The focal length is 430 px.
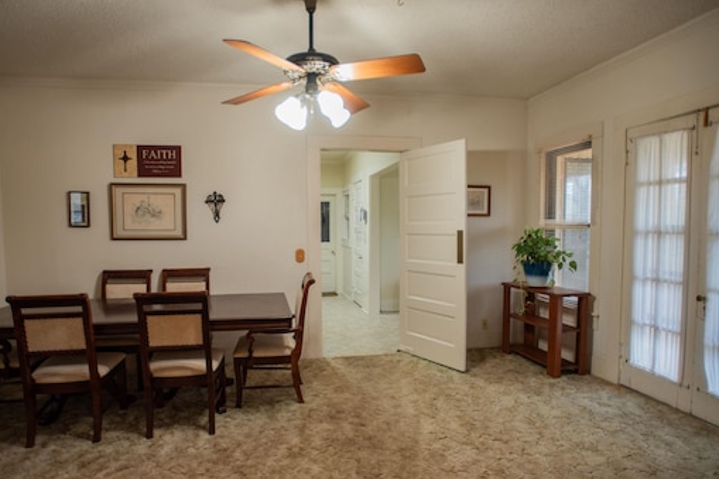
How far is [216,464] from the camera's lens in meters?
2.35

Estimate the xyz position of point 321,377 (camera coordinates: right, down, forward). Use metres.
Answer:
(-0.33, 1.20, 3.69)

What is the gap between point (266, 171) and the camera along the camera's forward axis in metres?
4.12

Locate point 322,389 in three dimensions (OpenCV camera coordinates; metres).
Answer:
(-0.30, 1.20, 3.44)

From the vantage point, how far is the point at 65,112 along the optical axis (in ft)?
12.4

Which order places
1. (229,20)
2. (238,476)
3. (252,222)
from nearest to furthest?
(238,476), (229,20), (252,222)

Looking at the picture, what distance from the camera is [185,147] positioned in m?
3.97

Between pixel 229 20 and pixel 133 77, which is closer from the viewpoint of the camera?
pixel 229 20

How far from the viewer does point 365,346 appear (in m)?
4.68

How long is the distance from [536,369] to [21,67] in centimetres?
506

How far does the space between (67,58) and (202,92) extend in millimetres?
1055

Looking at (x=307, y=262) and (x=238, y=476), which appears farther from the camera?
(x=307, y=262)

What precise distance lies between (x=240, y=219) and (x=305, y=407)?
6.11ft

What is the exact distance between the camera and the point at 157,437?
263cm

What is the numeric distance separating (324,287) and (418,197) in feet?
14.1

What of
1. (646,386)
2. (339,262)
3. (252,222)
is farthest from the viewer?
(339,262)

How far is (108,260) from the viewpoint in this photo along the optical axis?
3.85 metres

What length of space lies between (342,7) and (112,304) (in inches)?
108

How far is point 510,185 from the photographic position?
4683 mm

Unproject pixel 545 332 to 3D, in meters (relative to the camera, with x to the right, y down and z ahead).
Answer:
(1.89, 0.95, 4.46)

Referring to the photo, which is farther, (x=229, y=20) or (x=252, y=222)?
(x=252, y=222)

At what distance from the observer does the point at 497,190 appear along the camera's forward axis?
4660 millimetres

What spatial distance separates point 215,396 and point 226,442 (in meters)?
0.40
